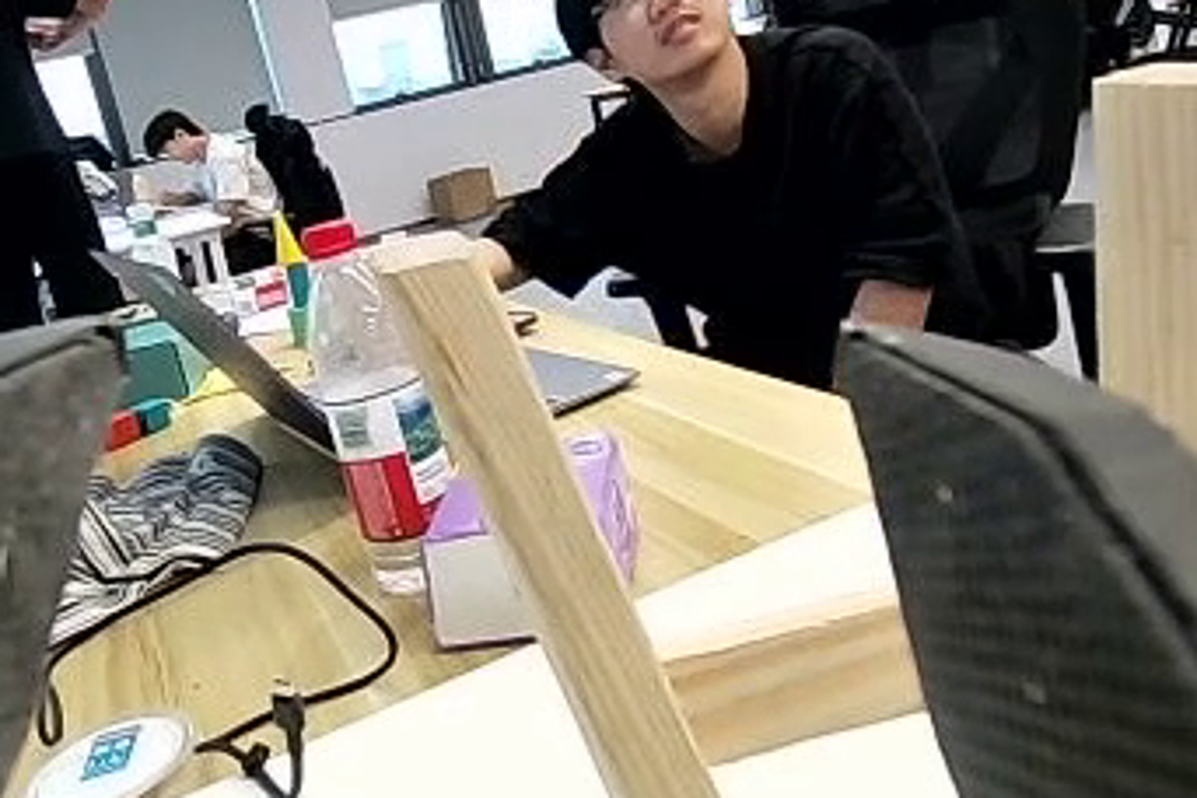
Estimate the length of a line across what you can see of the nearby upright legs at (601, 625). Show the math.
Real size ≈ 1.8 cm
Opposite edges: (545, 650), (638, 610)
Apparent size = √((638 - 545)² + (650 - 610)²) = 101 px
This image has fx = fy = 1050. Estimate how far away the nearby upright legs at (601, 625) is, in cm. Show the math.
Depth = focal length × real size / apparent size = 1050 × 1.8 / 101 = 18.7 cm
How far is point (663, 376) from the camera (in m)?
0.789
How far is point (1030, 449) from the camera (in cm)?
6.5
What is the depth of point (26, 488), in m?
0.079
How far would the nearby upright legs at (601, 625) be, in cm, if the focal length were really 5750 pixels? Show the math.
Depth = focal length × real size / apparent size = 5750 × 1.8 / 101 = 102.5 cm
